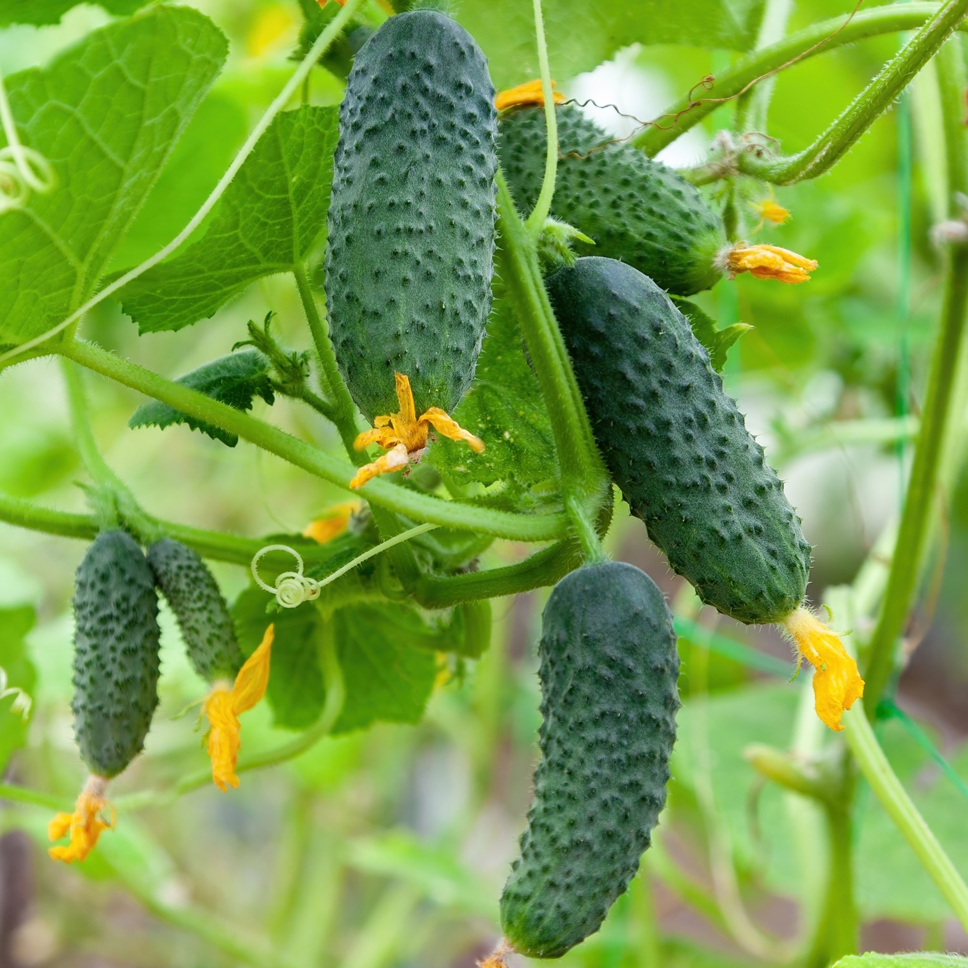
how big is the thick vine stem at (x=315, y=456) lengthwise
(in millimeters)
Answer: ~136 millimeters
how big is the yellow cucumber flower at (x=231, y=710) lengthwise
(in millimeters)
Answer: ~42 millimeters
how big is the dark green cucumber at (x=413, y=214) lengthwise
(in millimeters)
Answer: ~91 millimeters
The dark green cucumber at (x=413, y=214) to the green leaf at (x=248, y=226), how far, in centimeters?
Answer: ~7.9 centimeters
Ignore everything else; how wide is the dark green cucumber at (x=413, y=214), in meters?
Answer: ~0.037 meters
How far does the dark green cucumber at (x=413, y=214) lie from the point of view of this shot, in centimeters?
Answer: ~38.2 centimeters
